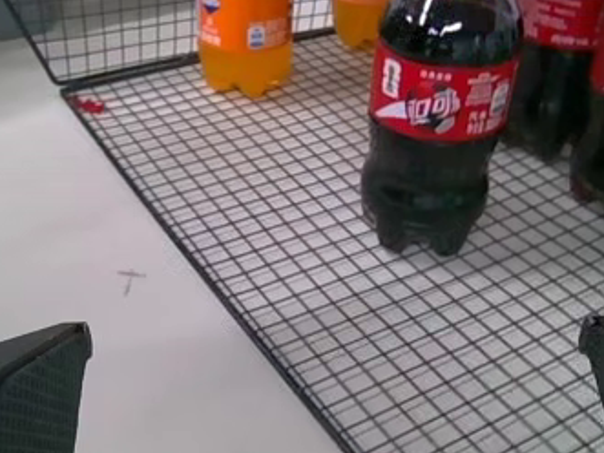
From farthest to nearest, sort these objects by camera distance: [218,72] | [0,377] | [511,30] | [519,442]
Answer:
1. [218,72]
2. [511,30]
3. [519,442]
4. [0,377]

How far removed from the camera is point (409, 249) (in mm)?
359

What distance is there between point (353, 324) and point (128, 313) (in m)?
0.098

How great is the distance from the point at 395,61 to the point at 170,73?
0.241 m

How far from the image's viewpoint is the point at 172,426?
0.849 feet

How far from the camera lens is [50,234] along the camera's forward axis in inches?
13.90

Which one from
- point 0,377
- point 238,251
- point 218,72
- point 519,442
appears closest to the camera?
point 0,377

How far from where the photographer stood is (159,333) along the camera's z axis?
0.300 meters

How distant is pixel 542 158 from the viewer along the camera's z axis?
16.76 inches

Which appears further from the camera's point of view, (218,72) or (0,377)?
(218,72)

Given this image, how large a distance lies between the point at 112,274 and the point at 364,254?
4.74 inches

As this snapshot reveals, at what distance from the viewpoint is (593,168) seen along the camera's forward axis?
0.372 meters

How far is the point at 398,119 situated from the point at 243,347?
0.117m

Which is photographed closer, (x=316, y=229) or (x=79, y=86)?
(x=316, y=229)

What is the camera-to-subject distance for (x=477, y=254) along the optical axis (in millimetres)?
357

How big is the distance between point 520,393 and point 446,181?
0.098 meters

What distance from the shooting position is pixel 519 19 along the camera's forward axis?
0.307 metres

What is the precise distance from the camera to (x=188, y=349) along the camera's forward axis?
29.2 centimetres

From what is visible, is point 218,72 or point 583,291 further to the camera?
point 218,72

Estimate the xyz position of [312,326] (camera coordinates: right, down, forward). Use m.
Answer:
(0.005, 0.043, 0.309)

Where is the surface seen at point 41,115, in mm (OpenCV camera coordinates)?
(-163, -69, 452)

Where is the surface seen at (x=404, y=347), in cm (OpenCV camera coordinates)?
(4.3, 5.1, 30.2)

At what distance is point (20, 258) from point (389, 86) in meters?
0.187
